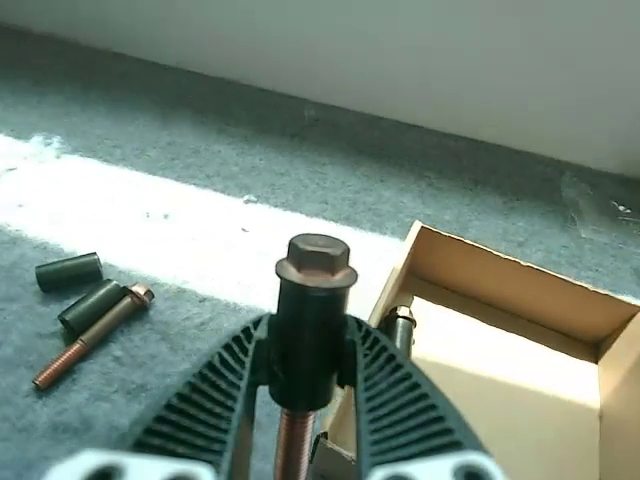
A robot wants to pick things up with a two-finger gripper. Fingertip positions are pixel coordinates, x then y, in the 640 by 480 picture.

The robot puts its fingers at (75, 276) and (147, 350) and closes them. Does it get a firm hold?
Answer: No

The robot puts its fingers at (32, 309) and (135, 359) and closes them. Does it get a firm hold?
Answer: Yes

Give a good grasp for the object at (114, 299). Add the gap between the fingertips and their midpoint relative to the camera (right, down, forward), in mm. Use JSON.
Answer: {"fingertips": [[51, 324], [164, 314]], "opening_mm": 61, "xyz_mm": [-132, 47, 268]}

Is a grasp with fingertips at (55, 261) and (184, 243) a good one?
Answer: No

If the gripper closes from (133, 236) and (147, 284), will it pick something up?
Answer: No

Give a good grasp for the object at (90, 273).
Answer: [[5, 298], [135, 259]]

